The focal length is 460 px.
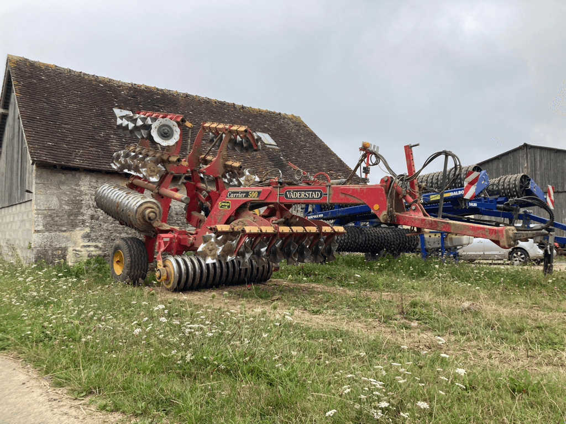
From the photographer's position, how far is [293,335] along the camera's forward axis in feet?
15.0

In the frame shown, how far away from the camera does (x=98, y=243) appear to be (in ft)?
40.5

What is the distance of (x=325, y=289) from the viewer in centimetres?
815

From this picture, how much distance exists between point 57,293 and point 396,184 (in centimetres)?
509

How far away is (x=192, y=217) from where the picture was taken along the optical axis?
9.30m

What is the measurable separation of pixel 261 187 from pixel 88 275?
178 inches

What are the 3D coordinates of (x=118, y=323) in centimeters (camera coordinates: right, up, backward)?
(-172, -116, -478)

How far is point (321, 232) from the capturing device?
7.65 m

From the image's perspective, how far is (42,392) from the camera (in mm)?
3443

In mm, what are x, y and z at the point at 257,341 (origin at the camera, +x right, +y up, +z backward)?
(-220, -1133, -4012)

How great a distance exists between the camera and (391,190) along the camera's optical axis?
21.5 ft

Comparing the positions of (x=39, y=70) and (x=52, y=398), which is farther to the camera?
(x=39, y=70)

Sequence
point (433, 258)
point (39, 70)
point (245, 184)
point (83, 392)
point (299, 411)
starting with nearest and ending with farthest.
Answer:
point (299, 411) → point (83, 392) → point (245, 184) → point (433, 258) → point (39, 70)

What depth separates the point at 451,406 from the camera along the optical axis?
2.89m

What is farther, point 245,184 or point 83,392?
point 245,184

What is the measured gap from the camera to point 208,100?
18.2 metres

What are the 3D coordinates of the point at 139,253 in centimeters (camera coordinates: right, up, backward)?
(-270, -79, -866)

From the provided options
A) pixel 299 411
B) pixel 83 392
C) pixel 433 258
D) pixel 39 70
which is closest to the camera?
pixel 299 411

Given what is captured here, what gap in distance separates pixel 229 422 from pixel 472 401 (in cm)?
154

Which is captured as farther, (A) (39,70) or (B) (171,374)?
(A) (39,70)

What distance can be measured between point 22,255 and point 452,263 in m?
11.0

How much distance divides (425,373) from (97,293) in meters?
5.00

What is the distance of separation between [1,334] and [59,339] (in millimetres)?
919
